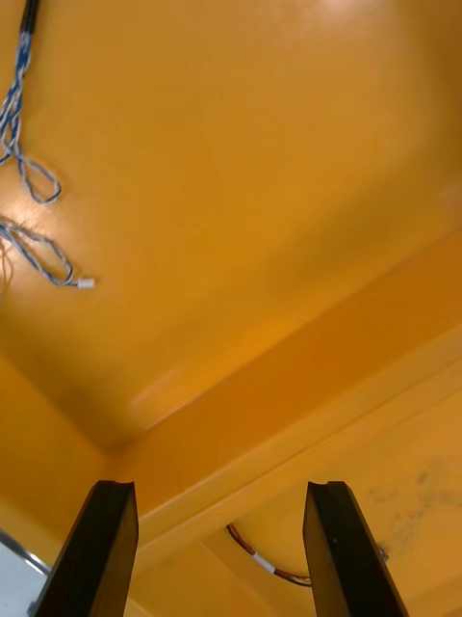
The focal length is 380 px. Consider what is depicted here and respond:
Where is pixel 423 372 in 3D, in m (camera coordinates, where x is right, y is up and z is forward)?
(0.086, -0.028, 0.162)

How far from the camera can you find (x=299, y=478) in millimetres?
181

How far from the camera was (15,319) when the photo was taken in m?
0.212

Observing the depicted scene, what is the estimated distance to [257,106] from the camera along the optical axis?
181 mm

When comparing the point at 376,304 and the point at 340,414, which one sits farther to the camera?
the point at 376,304

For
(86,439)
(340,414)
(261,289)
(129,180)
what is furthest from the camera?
(86,439)

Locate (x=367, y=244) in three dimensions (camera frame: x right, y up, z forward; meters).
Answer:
(0.079, 0.035, 0.208)

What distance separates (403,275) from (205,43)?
15.1 centimetres

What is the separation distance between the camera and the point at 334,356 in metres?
0.189

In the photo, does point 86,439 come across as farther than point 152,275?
Yes

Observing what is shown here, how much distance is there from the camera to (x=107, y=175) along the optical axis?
0.618ft

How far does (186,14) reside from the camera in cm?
16.7

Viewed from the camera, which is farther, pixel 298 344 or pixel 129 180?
pixel 298 344

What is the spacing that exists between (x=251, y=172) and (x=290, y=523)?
0.244 meters

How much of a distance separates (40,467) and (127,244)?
12.8 cm

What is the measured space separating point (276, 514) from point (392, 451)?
9.3cm

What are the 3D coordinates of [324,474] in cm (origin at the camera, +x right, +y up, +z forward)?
(7.1, -11.5, 26.2)

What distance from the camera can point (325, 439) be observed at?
6.80 inches

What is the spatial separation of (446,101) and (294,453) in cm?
18.6

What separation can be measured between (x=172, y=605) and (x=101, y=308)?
0.603 ft

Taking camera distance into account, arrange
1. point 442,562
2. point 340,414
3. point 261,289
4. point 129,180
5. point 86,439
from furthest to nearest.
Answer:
point 442,562, point 86,439, point 261,289, point 129,180, point 340,414

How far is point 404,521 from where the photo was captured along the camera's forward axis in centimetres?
28.1

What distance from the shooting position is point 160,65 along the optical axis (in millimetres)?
173
